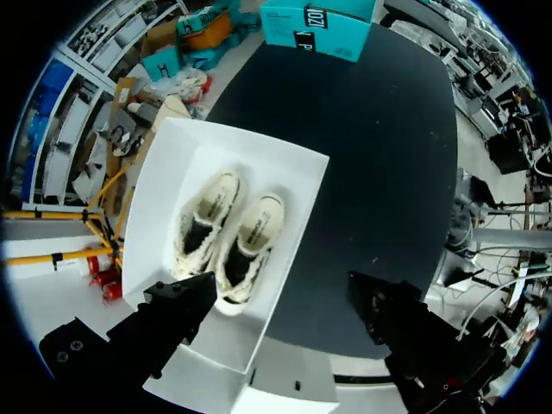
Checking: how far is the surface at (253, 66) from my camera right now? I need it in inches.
15.0 inches
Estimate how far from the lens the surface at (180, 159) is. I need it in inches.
13.6 inches
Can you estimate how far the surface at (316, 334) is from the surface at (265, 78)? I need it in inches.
25.2 inches
